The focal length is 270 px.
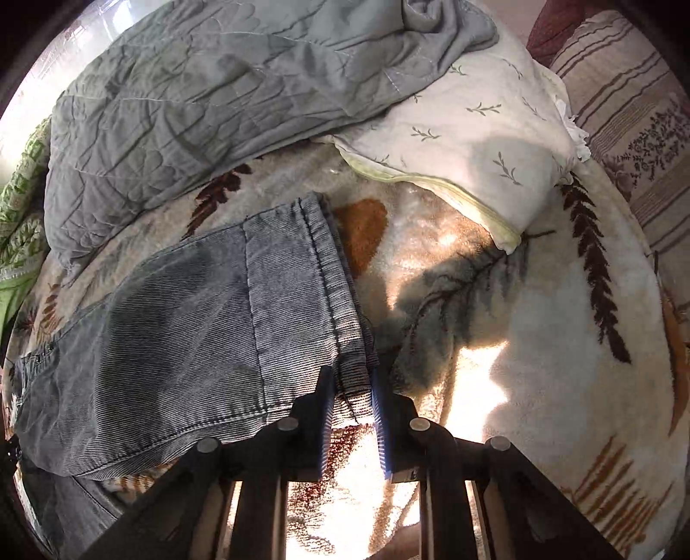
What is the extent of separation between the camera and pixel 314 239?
0.174m

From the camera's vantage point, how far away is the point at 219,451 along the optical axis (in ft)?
0.207

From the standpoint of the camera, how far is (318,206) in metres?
0.184

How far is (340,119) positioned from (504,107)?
0.143 metres

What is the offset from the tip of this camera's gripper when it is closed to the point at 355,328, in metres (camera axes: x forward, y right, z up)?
(0.007, 0.002, 0.024)

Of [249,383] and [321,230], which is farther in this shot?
[321,230]

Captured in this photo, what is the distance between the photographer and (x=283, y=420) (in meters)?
0.080

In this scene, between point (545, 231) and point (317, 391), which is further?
point (545, 231)

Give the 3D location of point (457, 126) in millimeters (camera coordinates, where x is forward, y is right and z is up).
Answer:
(146, 77, 127)

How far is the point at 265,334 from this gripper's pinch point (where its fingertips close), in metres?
0.058

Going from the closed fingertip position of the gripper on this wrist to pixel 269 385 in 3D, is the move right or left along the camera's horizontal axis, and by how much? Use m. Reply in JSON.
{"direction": "left", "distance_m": 0.044}

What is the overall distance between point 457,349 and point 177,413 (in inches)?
6.77

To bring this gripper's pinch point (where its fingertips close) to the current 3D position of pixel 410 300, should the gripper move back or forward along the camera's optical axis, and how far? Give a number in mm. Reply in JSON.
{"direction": "forward", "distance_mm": 21}

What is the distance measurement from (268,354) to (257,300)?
1.51 inches

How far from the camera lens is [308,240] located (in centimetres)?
17.5

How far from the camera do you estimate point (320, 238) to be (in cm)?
17.4

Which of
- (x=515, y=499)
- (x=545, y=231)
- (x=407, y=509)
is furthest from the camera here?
(x=545, y=231)

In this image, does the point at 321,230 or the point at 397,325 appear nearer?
the point at 397,325

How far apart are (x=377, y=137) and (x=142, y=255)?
0.260 meters

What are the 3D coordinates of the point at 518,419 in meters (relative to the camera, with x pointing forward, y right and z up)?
(0.112, 0.091, -0.063)

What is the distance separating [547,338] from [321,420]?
0.453 ft

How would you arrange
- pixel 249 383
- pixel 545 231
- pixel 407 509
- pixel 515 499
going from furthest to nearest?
1. pixel 545 231
2. pixel 249 383
3. pixel 407 509
4. pixel 515 499

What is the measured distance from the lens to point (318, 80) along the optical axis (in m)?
0.148

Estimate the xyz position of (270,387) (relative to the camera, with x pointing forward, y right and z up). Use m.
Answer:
(0.133, -0.043, -0.045)

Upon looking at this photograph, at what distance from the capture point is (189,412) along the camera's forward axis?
0.429 feet

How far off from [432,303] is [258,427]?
0.113 meters

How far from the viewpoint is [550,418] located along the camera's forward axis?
0.351ft
